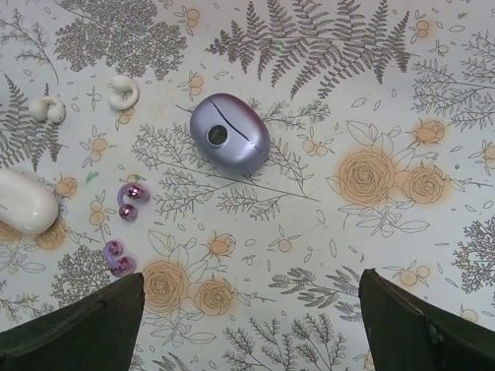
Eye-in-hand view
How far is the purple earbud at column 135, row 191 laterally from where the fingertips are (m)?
0.089 m to the left
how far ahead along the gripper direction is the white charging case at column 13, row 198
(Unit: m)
0.128 m
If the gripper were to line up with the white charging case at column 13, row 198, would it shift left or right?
left
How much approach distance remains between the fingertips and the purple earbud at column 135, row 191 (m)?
0.129 m
